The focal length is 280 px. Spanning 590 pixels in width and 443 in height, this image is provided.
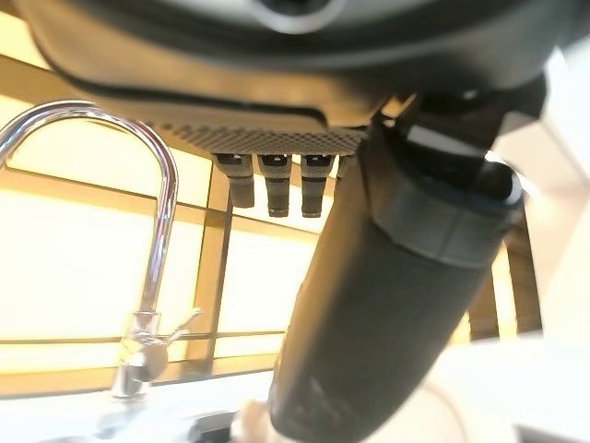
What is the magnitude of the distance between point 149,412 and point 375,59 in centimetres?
43.2

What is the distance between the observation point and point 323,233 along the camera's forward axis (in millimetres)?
70

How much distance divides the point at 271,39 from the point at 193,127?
0.100 ft

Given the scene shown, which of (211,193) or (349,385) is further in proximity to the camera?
(211,193)

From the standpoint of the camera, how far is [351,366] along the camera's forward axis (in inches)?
2.78

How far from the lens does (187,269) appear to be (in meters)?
0.522

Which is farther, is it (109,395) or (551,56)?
(109,395)

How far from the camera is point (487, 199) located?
0.054 m

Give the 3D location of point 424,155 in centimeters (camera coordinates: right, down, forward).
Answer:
(2.2, -1.5, 5.3)

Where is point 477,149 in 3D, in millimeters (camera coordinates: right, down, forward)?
(31, -15, 52)

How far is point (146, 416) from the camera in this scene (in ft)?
1.094

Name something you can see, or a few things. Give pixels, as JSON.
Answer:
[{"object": "faucet", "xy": [157, 268]}]

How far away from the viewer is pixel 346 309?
0.066 meters

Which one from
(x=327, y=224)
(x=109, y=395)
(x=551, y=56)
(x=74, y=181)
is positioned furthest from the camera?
(x=74, y=181)

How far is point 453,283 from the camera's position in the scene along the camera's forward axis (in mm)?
59

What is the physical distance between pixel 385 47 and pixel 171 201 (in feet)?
1.305

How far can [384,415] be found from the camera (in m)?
0.075
